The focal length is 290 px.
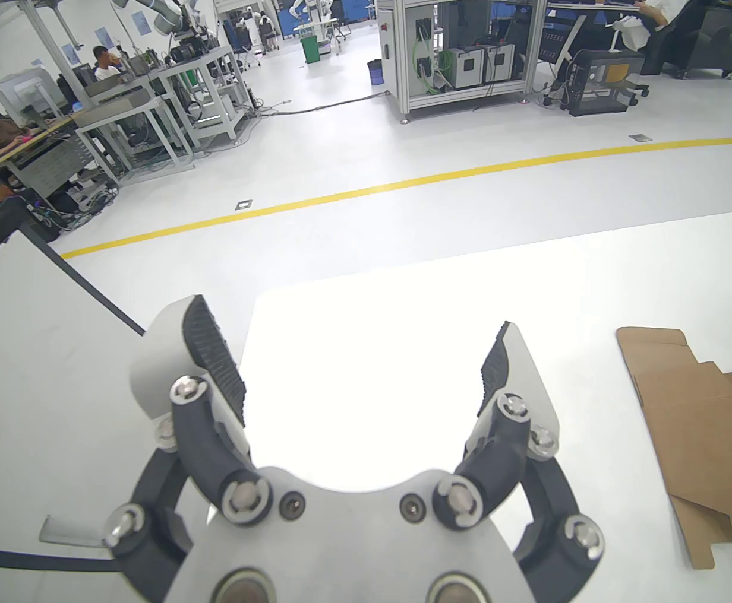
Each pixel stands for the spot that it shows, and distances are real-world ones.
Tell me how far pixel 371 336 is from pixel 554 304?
0.243m

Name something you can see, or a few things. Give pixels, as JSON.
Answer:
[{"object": "carton", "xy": [690, 431]}]

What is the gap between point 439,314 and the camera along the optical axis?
0.393 m

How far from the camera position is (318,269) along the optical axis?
1.539 metres

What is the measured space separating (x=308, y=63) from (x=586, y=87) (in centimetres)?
552.5

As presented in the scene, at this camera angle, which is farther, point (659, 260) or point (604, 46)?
point (604, 46)

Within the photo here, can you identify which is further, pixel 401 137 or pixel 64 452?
pixel 401 137

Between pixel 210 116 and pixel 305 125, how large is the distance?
1065 mm

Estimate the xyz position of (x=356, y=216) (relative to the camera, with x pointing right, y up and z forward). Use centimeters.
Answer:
(-5.7, 52.9, 178.7)

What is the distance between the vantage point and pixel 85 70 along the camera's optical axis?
2.687 meters

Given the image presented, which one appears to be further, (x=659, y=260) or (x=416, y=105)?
(x=416, y=105)

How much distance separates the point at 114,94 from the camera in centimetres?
264.1

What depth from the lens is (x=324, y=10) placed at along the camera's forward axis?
565.4 cm

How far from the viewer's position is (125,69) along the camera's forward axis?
8.747 feet

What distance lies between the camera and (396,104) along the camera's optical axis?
3048 mm

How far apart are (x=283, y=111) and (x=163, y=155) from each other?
157.2 centimetres

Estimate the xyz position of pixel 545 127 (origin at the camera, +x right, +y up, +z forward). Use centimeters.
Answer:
(138.1, 133.6, 217.9)

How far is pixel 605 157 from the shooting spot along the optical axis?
1808mm
